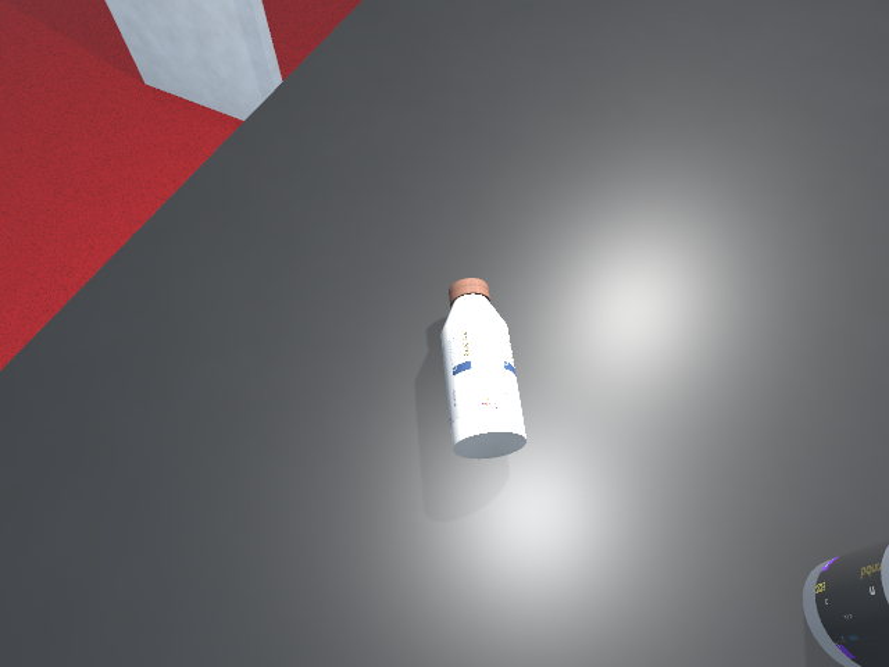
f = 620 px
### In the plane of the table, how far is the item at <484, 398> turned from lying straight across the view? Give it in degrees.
around 85°

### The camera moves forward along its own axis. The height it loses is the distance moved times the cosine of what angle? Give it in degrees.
around 31°

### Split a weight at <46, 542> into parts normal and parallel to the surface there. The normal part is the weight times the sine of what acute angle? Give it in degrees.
around 90°

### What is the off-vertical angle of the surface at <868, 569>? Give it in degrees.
around 0°

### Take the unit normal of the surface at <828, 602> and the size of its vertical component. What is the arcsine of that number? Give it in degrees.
around 0°

